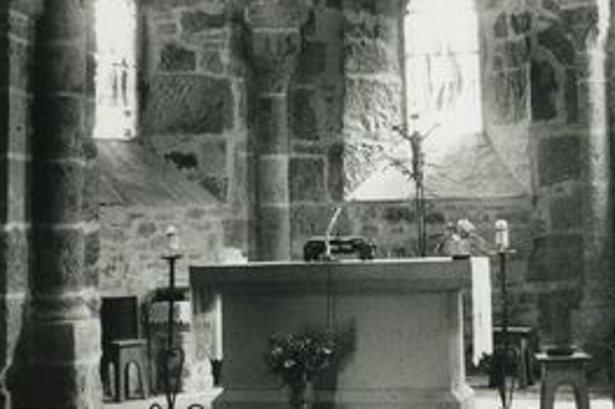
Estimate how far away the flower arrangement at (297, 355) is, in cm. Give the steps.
Edge pixels: (266, 357), (335, 357)
True size ≈ 34.9 cm
Apparent size = 335 − 266 = 69 px
Focal length ≈ 1370 px
Distance = focal length × true size / apparent size = 1370 × 34.9 / 69 = 692.9 cm
